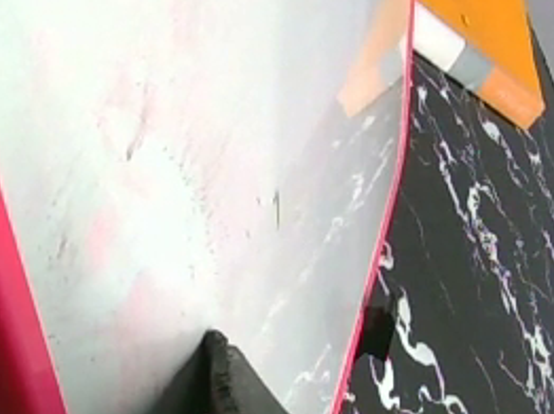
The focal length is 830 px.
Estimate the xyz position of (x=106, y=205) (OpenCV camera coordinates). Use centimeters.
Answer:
(-2.0, 0.0, 9.6)

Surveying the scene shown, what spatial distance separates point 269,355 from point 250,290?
0.03 meters

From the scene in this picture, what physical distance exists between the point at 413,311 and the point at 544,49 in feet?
1.41

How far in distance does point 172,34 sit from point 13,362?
53 millimetres

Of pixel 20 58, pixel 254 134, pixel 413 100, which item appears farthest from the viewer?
pixel 413 100

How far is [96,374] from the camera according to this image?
0.320 feet

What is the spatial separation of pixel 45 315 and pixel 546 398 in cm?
54.4

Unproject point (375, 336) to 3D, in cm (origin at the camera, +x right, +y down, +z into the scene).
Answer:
(4.5, 6.2, 39.7)

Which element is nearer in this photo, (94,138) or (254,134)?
(94,138)

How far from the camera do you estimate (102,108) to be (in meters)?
0.09

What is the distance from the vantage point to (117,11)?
94 millimetres

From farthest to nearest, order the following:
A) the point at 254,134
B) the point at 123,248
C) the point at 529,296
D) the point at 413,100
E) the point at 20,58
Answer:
the point at 529,296
the point at 413,100
the point at 254,134
the point at 123,248
the point at 20,58

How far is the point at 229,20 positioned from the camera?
0.450 feet

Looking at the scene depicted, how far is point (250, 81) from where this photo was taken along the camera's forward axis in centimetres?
15.3

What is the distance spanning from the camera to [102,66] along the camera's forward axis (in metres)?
0.09

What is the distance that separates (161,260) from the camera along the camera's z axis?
11.7cm

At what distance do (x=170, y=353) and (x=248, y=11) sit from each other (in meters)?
0.06

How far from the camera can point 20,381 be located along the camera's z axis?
0.268ft

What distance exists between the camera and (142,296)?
0.363 feet

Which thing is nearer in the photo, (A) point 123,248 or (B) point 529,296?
(A) point 123,248

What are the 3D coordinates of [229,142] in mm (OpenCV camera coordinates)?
(-9, -11, 144)

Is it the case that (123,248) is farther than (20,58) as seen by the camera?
Yes

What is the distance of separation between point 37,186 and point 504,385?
19.13 inches
